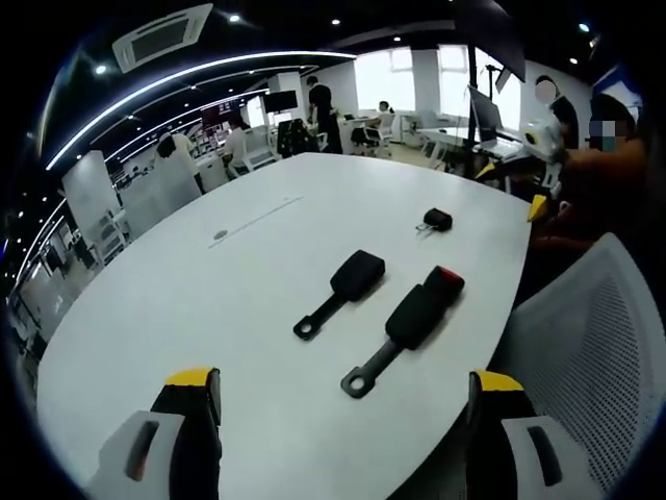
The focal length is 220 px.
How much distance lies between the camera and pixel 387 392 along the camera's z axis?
0.20m

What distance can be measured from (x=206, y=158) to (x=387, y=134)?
3.28 metres

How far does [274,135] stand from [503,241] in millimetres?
3140

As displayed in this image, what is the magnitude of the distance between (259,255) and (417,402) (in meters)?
0.37

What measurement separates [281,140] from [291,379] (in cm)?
279.1

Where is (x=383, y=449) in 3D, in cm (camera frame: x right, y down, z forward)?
(3.9, 17.7, 15.4)

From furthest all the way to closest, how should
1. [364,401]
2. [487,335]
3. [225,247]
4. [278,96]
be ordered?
[278,96], [225,247], [487,335], [364,401]

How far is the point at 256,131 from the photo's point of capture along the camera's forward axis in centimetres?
238.6

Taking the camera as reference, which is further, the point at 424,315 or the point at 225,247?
the point at 225,247

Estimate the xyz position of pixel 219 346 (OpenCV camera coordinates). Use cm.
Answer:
(-17.7, 11.7, 26.4)

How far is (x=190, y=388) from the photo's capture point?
6.7 centimetres

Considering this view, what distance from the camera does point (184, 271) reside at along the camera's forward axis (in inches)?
16.37

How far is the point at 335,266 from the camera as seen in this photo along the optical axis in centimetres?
36.2

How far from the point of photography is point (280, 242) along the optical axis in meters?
0.44

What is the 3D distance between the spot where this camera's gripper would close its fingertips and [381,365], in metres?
0.13

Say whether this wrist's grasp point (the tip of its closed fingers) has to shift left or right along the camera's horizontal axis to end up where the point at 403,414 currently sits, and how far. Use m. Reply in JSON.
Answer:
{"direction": "right", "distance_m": 0.057}

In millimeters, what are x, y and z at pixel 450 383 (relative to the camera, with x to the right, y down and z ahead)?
(116, 129, 194)

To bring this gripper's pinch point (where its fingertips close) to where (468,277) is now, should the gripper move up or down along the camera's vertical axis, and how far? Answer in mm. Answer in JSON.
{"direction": "up", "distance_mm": 38}

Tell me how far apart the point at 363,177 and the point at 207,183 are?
3.08 meters

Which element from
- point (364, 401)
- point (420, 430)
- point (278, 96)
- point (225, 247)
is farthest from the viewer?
point (278, 96)

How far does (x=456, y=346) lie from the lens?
0.23 meters

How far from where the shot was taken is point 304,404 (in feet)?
0.66

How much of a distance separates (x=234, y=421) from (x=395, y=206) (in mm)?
508

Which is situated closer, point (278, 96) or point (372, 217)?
point (372, 217)

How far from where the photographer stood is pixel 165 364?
238 millimetres

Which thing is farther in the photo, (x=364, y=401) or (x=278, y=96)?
(x=278, y=96)

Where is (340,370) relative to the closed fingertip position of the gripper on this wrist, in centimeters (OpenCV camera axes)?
(-0.6, 6.0, 11.2)
